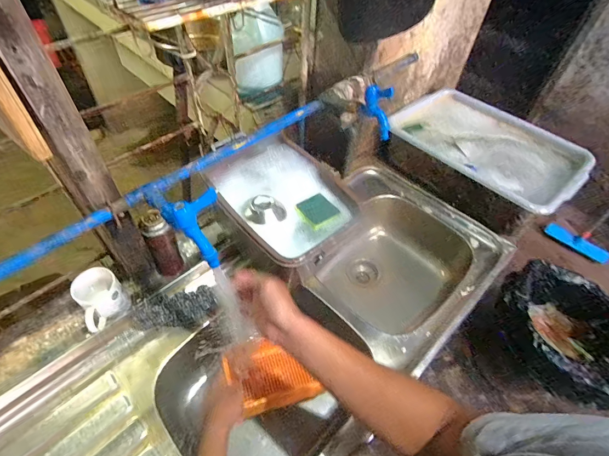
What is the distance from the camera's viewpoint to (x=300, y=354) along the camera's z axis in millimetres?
484

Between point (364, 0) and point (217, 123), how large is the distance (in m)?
0.40

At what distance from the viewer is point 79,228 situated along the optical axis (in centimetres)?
48.7

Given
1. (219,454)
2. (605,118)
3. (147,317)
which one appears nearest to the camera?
(219,454)

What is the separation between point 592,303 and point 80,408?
4.928 ft

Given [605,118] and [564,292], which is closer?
[564,292]

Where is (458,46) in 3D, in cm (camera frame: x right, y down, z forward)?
(48.7, -57.6, 107.9)

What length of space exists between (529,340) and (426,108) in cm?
82.6

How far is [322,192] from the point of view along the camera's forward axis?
767mm

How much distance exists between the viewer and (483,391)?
130.3cm

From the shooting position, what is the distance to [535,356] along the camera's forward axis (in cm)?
110.2

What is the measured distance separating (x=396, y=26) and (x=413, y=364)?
740 millimetres

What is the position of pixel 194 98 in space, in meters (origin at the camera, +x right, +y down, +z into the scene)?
(-0.234, -0.275, 0.708)

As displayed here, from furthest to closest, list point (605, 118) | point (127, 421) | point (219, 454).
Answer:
point (605, 118) > point (127, 421) > point (219, 454)

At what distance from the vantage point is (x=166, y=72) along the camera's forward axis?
65.0cm

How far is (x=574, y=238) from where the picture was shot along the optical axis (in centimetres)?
179.7

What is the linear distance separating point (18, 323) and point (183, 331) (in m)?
0.33

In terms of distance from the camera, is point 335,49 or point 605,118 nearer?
point 335,49

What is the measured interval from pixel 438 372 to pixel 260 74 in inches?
50.65

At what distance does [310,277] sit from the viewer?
2.572 ft

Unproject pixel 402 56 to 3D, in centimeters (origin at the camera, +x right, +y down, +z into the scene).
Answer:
(25.6, -45.1, 89.3)

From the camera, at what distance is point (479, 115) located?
3.677ft

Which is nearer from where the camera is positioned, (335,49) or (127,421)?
(127,421)
